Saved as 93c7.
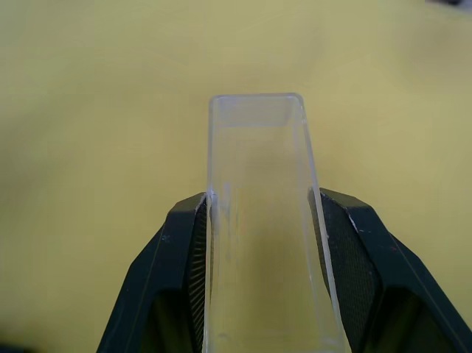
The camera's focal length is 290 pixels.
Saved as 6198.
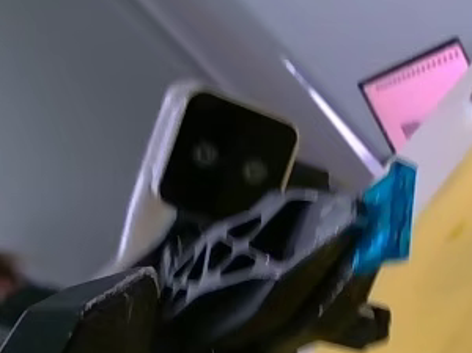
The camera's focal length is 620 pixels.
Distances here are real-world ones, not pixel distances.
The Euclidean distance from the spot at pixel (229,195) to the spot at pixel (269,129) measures 2.9cm.
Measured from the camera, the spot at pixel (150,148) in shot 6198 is 20.9cm away.
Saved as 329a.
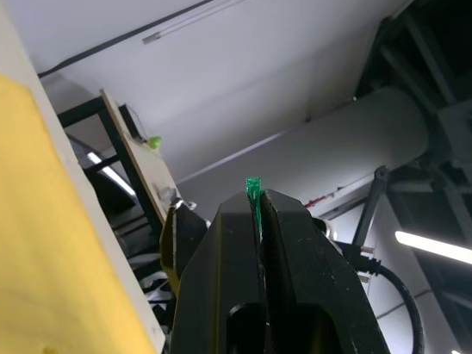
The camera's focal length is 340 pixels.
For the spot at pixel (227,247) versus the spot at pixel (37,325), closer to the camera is the spot at pixel (227,247).
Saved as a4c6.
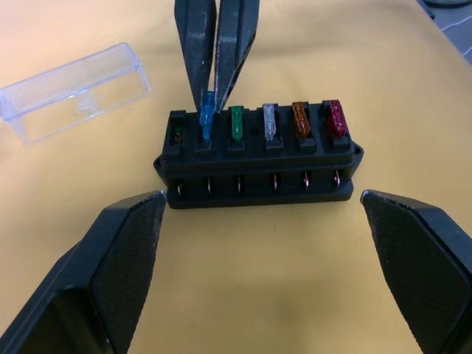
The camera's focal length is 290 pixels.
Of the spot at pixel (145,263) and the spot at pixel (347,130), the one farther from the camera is the spot at pixel (347,130).
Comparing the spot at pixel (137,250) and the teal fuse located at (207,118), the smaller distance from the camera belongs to the spot at pixel (137,250).
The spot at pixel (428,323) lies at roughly 6.7cm from the camera.
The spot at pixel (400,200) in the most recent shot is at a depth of 8.4cm.
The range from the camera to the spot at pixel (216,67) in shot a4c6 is 12.9cm.
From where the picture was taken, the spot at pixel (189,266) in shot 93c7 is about 6.3cm away.
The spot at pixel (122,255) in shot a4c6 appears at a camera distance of 6.7cm.
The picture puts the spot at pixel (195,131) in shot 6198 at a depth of 20.5cm.
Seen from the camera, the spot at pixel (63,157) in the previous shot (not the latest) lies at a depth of 61.6cm.
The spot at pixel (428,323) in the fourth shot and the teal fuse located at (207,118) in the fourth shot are 10.7cm apart.
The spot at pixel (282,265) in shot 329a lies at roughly 6.7cm from the camera.
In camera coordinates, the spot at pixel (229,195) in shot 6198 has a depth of 20.1cm.
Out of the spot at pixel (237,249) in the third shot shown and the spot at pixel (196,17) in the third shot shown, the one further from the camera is the spot at pixel (196,17) in the third shot shown.
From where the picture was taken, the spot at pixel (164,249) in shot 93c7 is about 6.6cm away.
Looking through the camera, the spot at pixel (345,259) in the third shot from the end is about 12.2cm away.
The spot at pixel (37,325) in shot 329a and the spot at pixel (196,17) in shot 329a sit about 137.7cm from each other.
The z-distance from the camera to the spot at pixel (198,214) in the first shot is 7.7cm.
